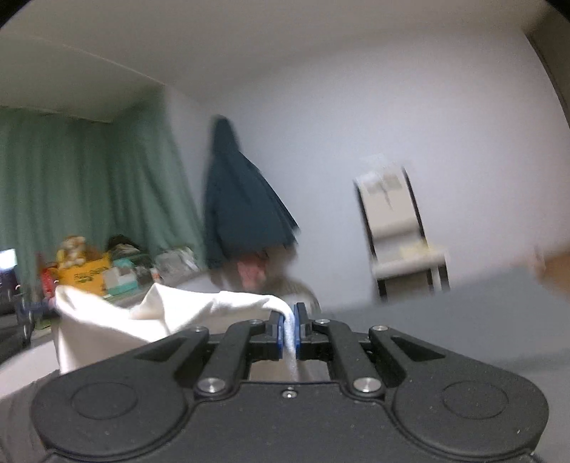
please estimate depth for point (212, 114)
Around 1.79m
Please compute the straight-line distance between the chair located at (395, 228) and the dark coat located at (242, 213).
Around 0.92m
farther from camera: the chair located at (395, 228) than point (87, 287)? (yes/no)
Yes
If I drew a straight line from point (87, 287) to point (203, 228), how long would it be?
Around 0.79m
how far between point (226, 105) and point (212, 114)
Around 0.13m
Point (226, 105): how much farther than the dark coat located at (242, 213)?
Around 0.28m
